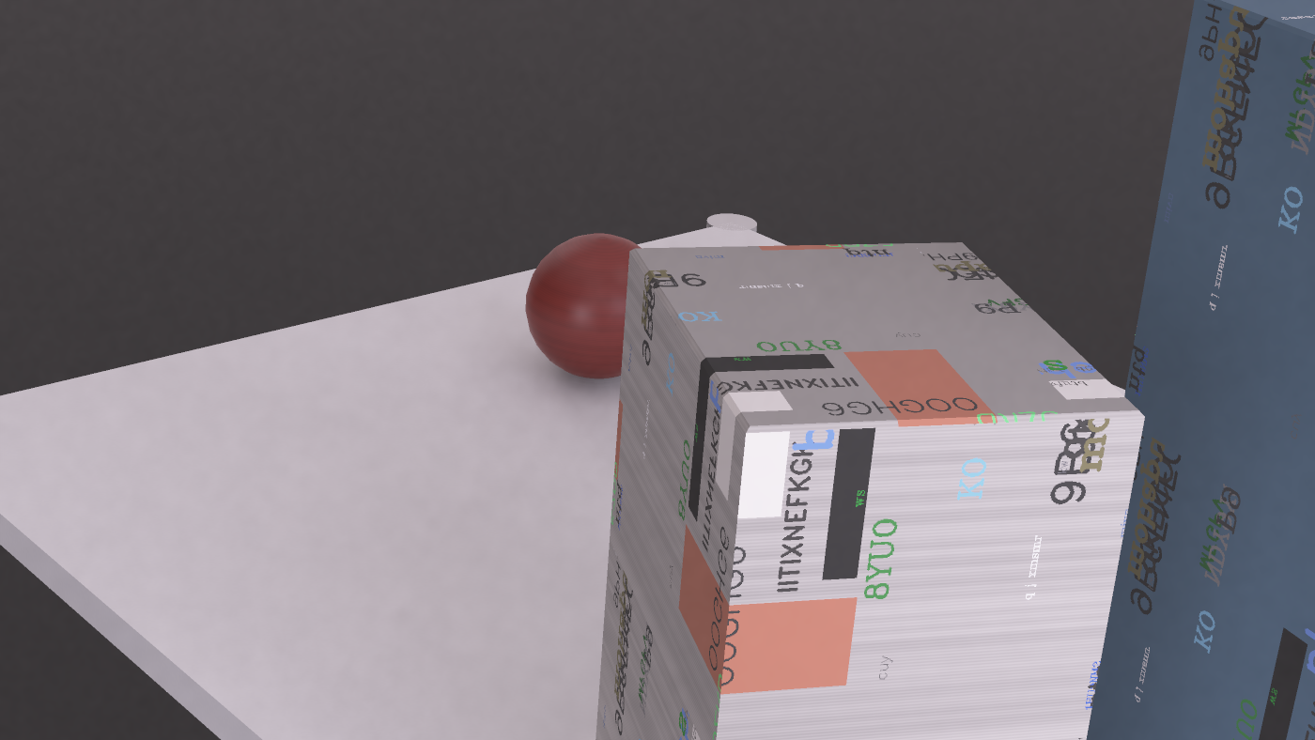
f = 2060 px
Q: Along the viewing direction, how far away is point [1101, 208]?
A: ~269.8 cm
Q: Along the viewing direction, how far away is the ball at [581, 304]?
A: ~58.6 cm
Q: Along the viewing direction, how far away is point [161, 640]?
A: ~46.2 cm
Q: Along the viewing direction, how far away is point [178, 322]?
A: ~213.3 cm
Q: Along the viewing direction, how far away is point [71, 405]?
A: ~57.0 cm
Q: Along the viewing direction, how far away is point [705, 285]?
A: ~36.2 cm
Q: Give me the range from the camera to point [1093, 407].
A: ~32.6 cm
